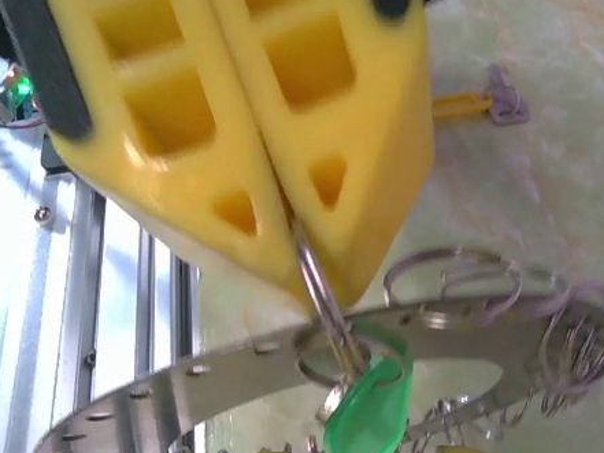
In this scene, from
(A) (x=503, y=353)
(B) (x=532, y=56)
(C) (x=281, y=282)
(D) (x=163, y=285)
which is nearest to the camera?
(C) (x=281, y=282)

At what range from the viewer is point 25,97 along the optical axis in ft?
1.26

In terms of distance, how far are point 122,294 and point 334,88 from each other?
0.813ft

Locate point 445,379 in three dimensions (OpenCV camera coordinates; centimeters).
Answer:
(6.7, 7.2, 24.1)

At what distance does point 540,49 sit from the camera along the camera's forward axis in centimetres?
35.2

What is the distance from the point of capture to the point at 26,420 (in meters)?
0.26

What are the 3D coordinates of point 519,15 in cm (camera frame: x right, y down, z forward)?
(15.3, -14.9, 37.3)

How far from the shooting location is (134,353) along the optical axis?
0.900ft

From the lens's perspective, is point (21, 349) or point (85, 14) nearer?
point (85, 14)

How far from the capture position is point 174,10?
71 mm

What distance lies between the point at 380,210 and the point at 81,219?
0.29 meters

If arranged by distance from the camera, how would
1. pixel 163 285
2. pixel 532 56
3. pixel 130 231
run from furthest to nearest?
1. pixel 532 56
2. pixel 130 231
3. pixel 163 285

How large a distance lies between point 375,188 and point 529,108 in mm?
297

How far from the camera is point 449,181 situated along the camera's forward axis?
0.30 metres

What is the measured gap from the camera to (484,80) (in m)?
0.34

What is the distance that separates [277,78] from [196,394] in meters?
0.06

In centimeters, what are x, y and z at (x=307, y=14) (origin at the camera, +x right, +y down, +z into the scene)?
(0.1, -2.6, 6.8)

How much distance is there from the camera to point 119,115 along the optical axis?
0.230 ft

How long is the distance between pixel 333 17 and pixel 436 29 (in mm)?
339

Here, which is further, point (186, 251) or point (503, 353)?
point (503, 353)

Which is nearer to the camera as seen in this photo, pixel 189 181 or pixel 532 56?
pixel 189 181

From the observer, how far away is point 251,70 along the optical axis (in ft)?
0.23
